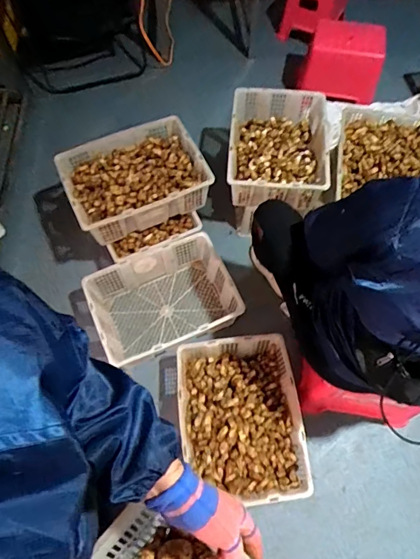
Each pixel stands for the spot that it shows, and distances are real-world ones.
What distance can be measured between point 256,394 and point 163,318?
480 mm

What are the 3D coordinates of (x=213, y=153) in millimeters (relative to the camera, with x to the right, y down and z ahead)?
(15, -610, 1975)

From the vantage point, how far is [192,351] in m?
1.38

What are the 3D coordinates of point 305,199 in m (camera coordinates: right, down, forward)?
(0.356, -0.297, 1.512)

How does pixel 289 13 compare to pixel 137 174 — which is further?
pixel 289 13

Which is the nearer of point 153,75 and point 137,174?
point 137,174

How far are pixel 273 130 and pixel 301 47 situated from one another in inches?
33.87

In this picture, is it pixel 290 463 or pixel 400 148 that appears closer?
pixel 290 463

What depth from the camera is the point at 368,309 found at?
0.87 meters

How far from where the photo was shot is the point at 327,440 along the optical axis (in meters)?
1.39

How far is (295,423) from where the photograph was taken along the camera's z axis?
127.1 centimetres

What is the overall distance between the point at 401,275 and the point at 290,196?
0.80 metres

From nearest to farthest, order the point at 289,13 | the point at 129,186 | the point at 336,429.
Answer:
1. the point at 336,429
2. the point at 129,186
3. the point at 289,13

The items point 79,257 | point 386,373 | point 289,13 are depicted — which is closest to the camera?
point 386,373

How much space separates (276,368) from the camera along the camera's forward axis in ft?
4.54

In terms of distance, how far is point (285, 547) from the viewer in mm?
1287

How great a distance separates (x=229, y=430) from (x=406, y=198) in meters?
0.84

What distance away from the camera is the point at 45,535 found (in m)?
0.24

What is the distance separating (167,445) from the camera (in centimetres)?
41.5

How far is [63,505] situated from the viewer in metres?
0.25

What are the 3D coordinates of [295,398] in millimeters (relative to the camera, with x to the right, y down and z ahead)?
(272, 379, 1295)

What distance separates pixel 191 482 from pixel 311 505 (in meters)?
1.08

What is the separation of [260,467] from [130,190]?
3.456ft
